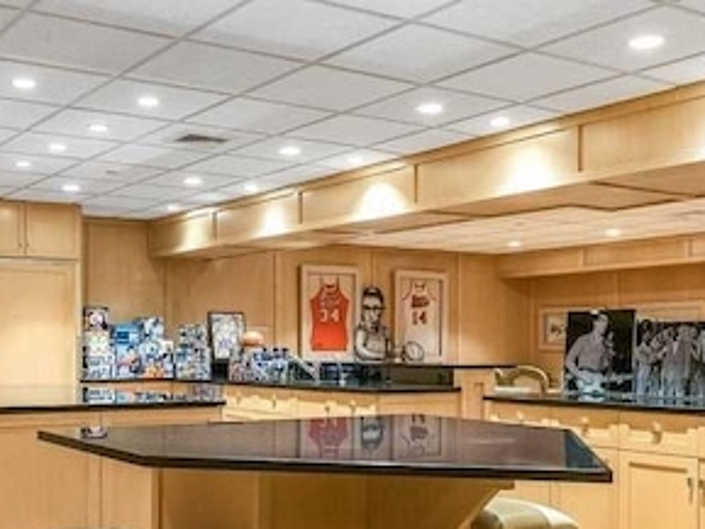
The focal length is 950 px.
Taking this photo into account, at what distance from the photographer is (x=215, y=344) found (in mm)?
9326

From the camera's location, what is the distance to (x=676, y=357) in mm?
5414

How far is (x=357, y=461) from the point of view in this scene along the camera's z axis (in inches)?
86.0

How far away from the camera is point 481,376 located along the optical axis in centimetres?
972

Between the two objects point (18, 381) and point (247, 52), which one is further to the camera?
point (18, 381)

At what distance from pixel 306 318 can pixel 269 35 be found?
6.17 meters

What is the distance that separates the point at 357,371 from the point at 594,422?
394 centimetres

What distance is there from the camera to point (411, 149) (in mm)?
6255

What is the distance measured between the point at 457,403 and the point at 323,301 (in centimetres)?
384

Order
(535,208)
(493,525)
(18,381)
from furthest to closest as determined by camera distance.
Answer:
(18,381) → (535,208) → (493,525)

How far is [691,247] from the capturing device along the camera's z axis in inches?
397

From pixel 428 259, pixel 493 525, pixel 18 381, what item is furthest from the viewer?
pixel 428 259

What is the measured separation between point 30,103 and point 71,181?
2.29 m

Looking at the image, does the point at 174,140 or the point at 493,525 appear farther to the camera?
the point at 174,140

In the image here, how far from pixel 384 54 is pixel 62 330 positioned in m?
4.94

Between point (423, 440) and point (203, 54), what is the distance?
2250mm

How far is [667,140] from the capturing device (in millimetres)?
4937

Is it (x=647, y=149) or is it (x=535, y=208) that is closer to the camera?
(x=647, y=149)

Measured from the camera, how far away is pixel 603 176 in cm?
525

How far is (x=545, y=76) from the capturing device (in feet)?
15.3

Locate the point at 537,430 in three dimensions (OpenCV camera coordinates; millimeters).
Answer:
(581, 528, 3050)

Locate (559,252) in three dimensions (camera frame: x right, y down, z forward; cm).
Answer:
(236, -12, 1133)

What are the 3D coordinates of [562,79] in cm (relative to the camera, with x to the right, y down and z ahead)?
(97, -86, 471)
